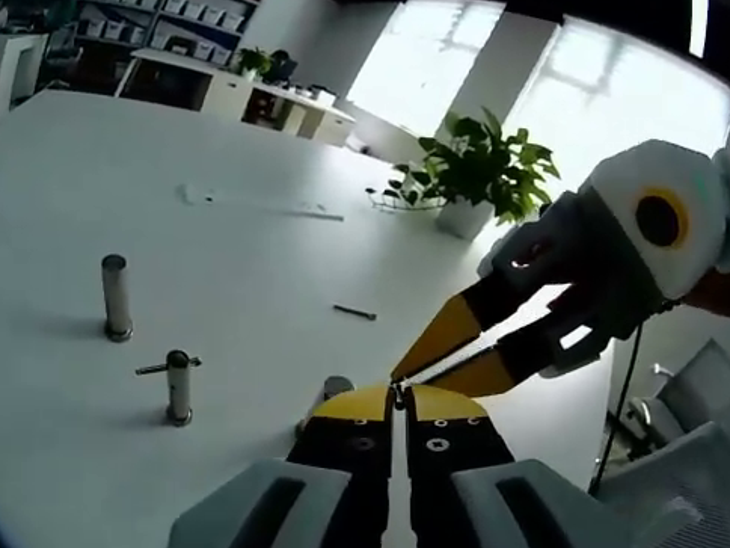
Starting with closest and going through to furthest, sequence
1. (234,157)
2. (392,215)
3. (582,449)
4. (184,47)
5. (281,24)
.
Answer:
(582,449)
(234,157)
(392,215)
(184,47)
(281,24)

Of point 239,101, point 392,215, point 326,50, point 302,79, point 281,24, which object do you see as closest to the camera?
point 392,215

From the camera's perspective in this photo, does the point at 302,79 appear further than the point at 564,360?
Yes

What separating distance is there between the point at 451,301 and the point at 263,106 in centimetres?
390.9

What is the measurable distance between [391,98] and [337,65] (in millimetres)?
1460

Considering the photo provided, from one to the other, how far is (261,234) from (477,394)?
0.363 metres

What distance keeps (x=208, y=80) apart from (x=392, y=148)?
7.030ft

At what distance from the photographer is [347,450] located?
74 millimetres

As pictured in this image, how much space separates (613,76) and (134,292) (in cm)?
310.7

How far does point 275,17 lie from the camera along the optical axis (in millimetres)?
3674

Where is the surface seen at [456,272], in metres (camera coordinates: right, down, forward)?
(0.186, -0.002, 0.633)

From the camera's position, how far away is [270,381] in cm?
24.1

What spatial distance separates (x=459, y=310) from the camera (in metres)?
0.136

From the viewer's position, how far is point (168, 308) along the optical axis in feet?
0.798

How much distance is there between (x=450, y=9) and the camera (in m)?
2.797

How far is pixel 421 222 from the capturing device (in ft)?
2.670

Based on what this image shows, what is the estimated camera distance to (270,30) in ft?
12.392

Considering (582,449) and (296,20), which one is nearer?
(582,449)

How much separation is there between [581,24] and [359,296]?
3309 mm

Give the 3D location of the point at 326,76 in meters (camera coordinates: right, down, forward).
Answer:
(-0.664, -3.053, 4.276)

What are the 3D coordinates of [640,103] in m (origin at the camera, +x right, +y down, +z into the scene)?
(2.143, -1.296, 1.519)

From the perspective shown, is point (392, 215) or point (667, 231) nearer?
point (667, 231)

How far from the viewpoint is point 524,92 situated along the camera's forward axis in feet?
7.401
